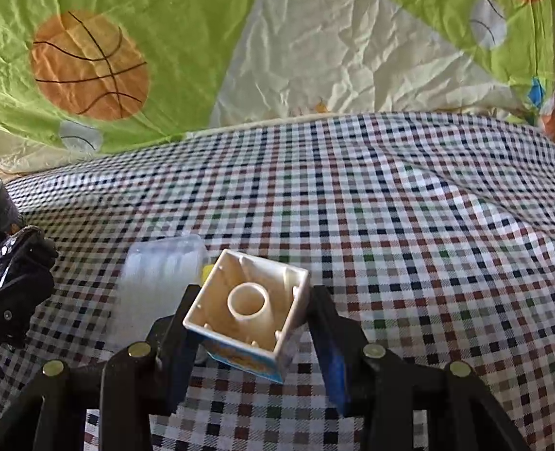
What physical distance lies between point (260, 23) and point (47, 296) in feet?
0.99

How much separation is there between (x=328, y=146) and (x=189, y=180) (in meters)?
0.14

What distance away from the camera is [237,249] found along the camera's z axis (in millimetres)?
205

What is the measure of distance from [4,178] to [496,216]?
0.67m

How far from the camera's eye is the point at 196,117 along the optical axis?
33.6 cm

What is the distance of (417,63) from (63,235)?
0.43 metres

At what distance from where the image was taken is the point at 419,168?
246mm

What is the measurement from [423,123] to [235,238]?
0.788ft

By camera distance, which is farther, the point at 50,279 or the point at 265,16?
the point at 265,16

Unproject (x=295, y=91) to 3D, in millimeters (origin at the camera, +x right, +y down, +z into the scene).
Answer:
(23, -155, 321)

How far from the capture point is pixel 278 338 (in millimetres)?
79

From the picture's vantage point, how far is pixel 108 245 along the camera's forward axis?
22.4 cm

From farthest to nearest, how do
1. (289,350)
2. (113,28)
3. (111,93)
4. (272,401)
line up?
(111,93) → (113,28) → (272,401) → (289,350)

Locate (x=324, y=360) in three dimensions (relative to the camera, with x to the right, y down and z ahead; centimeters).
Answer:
(1.5, 4.2, 8.5)

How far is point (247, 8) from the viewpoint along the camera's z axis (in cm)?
24.4

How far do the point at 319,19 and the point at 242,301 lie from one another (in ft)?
0.96

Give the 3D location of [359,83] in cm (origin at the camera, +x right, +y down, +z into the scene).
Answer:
(9.7, -16.1, 30.6)

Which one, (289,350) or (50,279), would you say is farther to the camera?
(50,279)

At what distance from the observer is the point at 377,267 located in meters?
0.18

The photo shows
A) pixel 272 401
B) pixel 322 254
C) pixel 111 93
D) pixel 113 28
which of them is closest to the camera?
pixel 272 401

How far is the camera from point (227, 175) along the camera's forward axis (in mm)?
278

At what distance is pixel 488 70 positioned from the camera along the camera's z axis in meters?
0.27

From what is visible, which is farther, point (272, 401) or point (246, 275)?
point (272, 401)
